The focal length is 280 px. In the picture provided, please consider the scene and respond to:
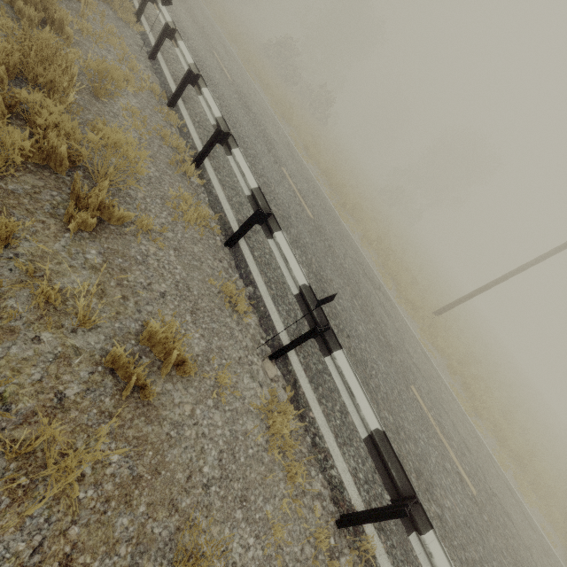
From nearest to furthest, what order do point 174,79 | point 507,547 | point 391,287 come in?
1. point 507,547
2. point 174,79
3. point 391,287

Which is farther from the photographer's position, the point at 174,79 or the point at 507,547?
the point at 174,79

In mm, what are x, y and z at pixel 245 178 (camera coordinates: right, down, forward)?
(-656, -1828, 4938)

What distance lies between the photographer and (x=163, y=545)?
2.06m

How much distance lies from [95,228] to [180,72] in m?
6.89

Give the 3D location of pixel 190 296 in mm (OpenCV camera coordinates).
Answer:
(-1192, 164, 3615)

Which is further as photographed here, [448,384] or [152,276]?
[448,384]

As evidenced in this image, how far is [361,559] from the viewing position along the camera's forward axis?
10.3 feet

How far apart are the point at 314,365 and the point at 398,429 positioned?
2075 mm

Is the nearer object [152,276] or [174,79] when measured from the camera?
[152,276]

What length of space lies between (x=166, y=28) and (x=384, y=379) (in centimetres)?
938

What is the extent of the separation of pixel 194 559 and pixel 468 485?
6.07m

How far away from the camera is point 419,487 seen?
4426 mm

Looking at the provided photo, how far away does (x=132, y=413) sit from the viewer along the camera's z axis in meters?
2.40

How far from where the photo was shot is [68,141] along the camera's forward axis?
10.9ft

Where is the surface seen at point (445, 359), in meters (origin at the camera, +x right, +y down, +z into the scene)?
(6.68, 3.13, 11.71)

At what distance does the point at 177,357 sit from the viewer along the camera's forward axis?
2.83m

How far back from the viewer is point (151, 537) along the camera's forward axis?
204cm

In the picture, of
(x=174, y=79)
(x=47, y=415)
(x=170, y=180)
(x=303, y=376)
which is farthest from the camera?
(x=174, y=79)

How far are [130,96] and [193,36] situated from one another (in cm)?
819
